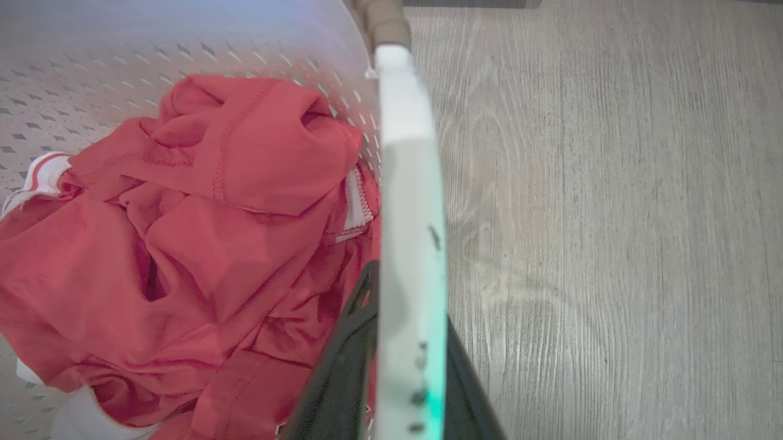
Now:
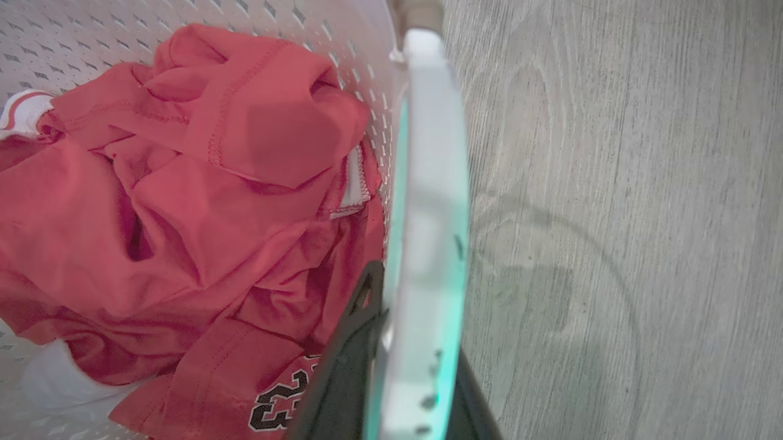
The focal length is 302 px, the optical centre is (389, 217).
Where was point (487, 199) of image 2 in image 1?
[466, 214]
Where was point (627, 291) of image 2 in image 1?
[589, 275]
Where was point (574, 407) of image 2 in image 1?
[562, 378]
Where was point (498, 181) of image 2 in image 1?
[473, 200]
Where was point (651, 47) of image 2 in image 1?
[576, 92]
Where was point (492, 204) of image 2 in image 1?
[470, 217]
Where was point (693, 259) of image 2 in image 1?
[640, 245]
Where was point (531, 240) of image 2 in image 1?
[505, 242]
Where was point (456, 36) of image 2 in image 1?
[431, 101]
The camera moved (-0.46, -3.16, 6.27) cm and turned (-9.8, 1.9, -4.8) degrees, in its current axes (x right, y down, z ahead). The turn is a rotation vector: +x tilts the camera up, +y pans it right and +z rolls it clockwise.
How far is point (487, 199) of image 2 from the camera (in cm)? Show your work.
In image 1: (466, 214)
Lens distortion: small
With the camera's turn undone = (466, 214) rotated by (9.8, -1.9, 4.8) degrees = (459, 168)
Shift in y = 168 - 199 = -31 px
Pixels from centre = 168 - 217 = -49 px
Depth = (focal length * move down - pixels from centre * move ahead) / shift = (302 * (-3.16) - (-49) * 6.27) / (-31) = (-954.32 - (-307.23)) / (-31) = -647.09 / (-31) = 20.9 cm
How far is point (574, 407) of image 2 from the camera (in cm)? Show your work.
In image 1: (562, 378)
Lens distortion: small
With the camera's turn undone = (562, 378) rotated by (9.8, -1.9, 4.8) degrees = (526, 327)
Shift in y = 327 - 407 = -80 px
Pixels from centre = 327 - 217 = 110 px
Depth = (focal length * move down - pixels from centre * move ahead) / shift = (302 * (-3.16) - 110 * 6.27) / (-80) = (-954.32 - 689.7) / (-80) = -1644.02 / (-80) = 20.6 cm
